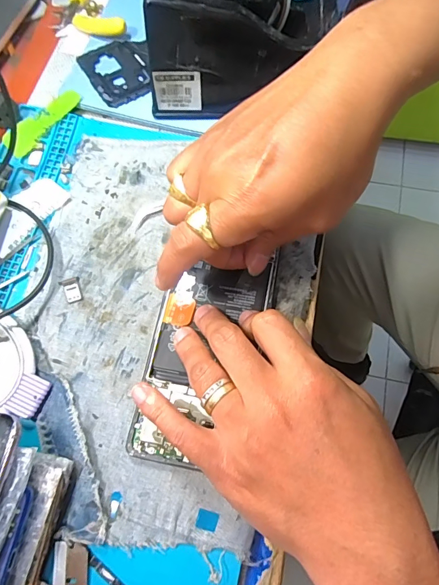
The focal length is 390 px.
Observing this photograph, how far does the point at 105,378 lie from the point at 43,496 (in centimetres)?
7.6

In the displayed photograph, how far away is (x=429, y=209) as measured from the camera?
49.37 inches

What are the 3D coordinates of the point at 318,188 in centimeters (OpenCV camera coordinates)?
(4.9, -5.1, 19.5)

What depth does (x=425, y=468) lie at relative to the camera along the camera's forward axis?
43.7 cm

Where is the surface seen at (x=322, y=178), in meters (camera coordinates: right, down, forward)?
(0.050, -0.056, 0.193)

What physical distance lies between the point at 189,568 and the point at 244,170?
0.723 feet

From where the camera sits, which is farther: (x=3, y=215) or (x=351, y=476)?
(x=3, y=215)

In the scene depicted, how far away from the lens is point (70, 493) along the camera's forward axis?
0.233 metres

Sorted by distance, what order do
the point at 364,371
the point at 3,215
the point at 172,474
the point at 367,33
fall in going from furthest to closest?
the point at 364,371 > the point at 3,215 > the point at 172,474 > the point at 367,33

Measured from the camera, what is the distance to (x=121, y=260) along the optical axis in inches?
11.38

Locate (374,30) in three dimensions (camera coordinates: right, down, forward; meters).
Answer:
(0.074, -0.124, 0.190)

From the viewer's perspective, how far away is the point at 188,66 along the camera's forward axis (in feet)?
0.939

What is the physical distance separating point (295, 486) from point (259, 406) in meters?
0.040

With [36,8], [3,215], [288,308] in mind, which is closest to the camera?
[288,308]

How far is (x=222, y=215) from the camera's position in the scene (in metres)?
0.196

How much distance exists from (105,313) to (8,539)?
0.140 metres

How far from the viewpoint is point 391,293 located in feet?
1.822

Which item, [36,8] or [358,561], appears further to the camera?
[36,8]

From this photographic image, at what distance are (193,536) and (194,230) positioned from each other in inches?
6.84

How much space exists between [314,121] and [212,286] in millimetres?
122

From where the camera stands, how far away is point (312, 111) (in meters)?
0.190

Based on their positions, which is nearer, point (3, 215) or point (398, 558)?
point (398, 558)

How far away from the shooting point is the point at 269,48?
27.7 cm
